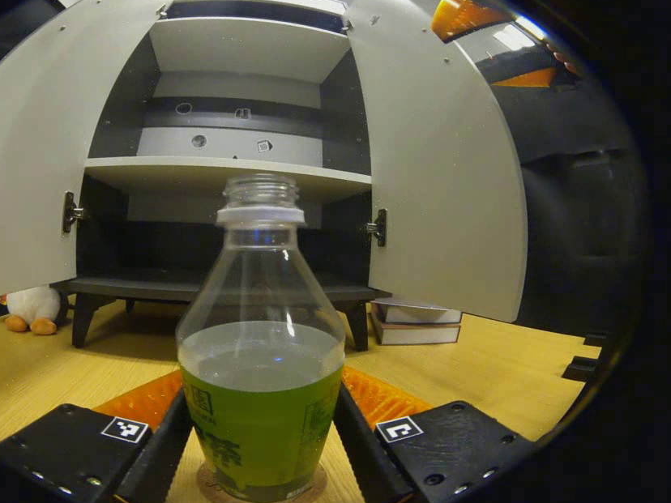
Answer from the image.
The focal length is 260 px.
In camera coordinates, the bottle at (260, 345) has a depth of 0.075 metres.
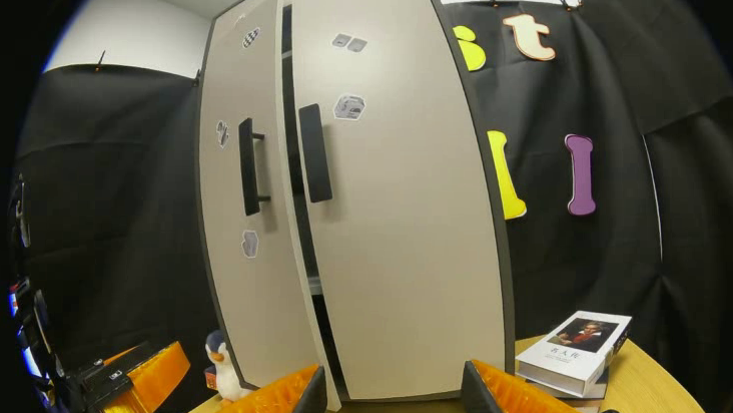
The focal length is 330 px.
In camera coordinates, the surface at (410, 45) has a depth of 0.367 metres.
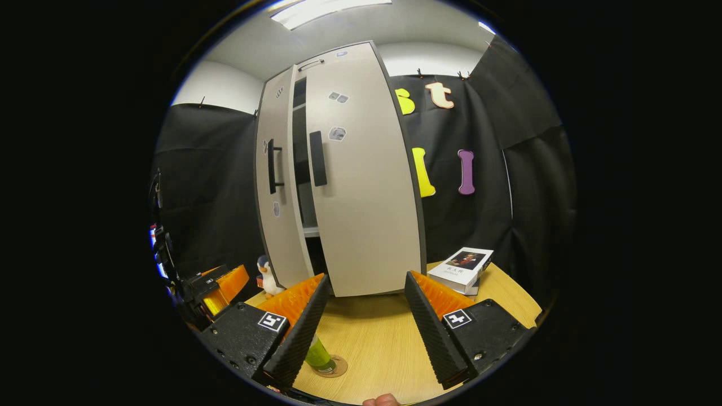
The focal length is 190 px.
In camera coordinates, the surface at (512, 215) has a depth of 0.840 metres.
